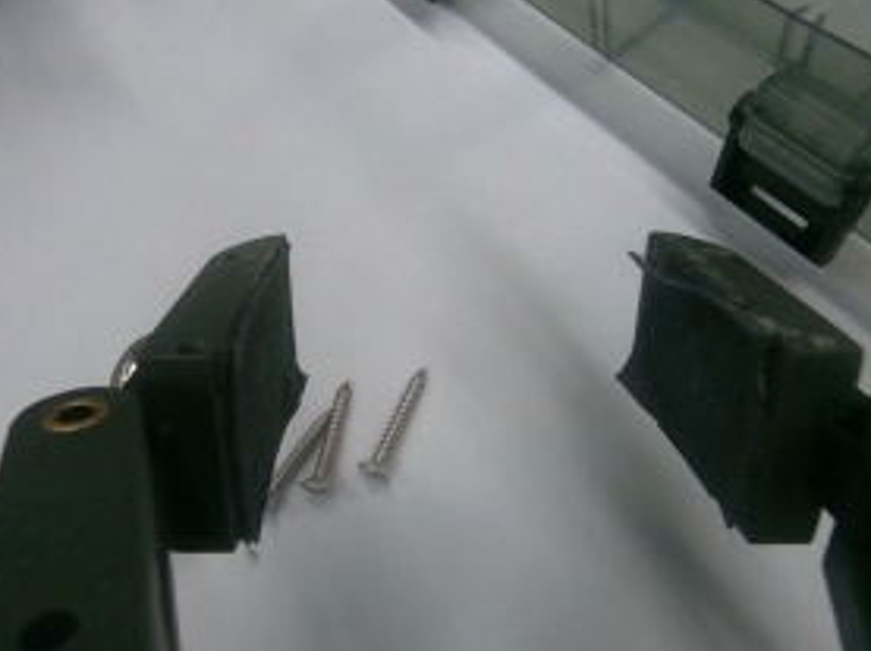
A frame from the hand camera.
1. What's the actual width across the black latch at 800,174?
a: 4.2 cm
b: 2.6 cm
b: 2.6 cm
2. Checking: how far is the black latch at 800,174 from the small screw at 375,467?
a: 9.3 cm
b: 13.8 cm
c: 6.2 cm
d: 4.2 cm
a: 9.3 cm
